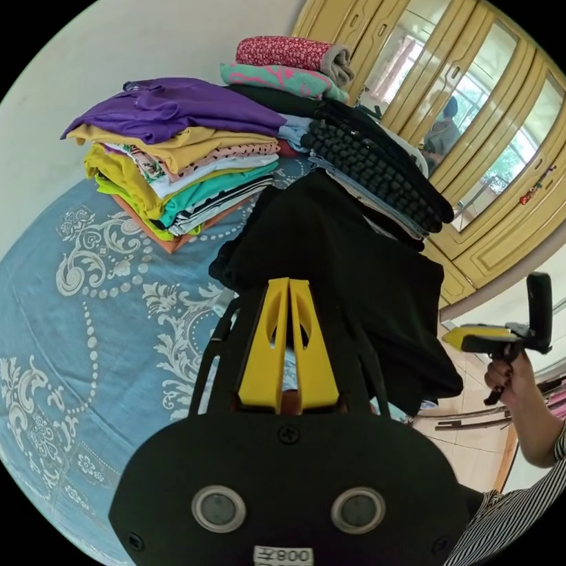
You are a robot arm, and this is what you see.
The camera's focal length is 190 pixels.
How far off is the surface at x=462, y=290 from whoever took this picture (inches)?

62.7 inches.

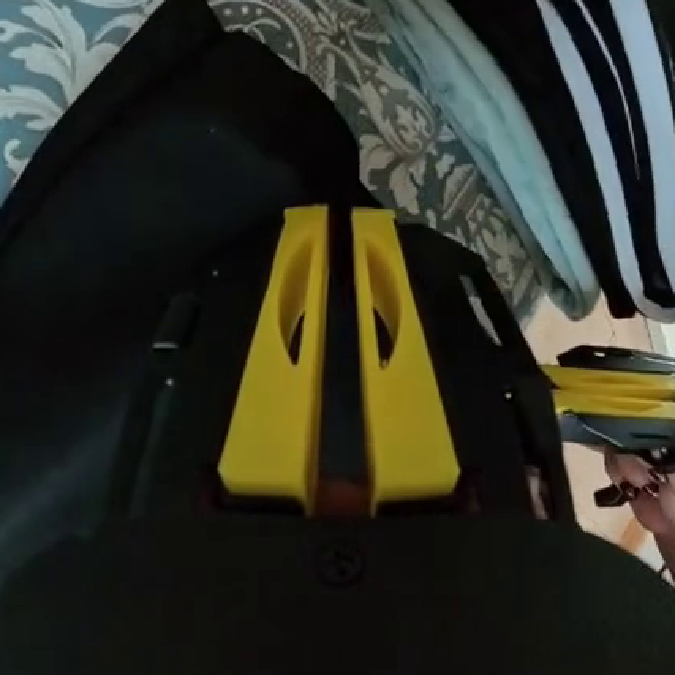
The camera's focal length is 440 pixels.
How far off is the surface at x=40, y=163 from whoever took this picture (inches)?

6.9 inches.

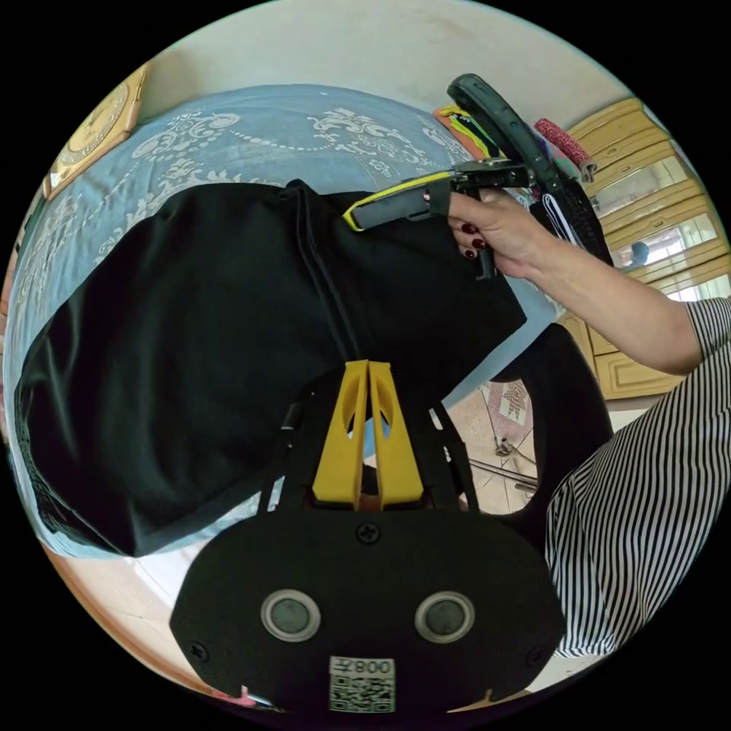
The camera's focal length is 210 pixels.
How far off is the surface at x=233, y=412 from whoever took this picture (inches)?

8.9 inches.

